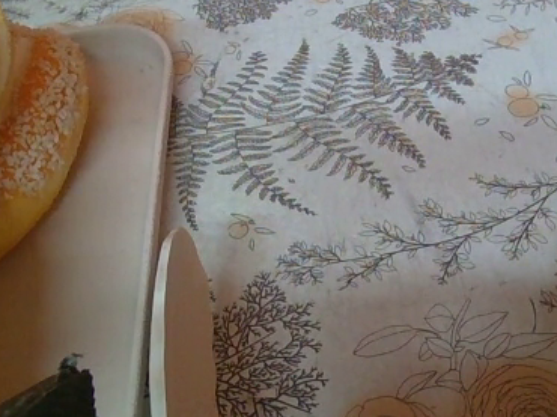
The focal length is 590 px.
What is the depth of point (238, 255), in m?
0.204
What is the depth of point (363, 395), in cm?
17.2
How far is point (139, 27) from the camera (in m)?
0.273
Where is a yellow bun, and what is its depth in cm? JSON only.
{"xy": [30, 152], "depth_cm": 18.8}
